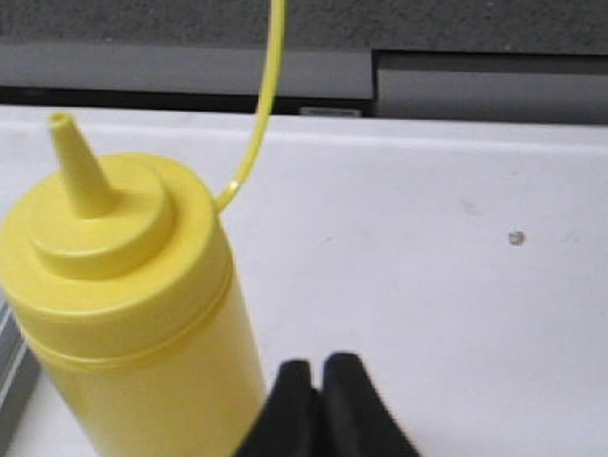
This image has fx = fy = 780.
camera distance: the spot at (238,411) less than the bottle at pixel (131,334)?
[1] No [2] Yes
[1] No
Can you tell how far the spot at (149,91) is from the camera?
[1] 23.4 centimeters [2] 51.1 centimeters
[2] 51.1 centimeters
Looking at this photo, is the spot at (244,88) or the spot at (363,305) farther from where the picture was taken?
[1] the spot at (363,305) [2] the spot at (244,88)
[2] the spot at (244,88)
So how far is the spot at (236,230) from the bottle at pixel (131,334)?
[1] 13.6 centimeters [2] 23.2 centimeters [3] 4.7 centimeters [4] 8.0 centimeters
[2] 23.2 centimeters
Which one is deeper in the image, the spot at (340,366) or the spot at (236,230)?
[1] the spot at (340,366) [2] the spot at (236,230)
[2] the spot at (236,230)
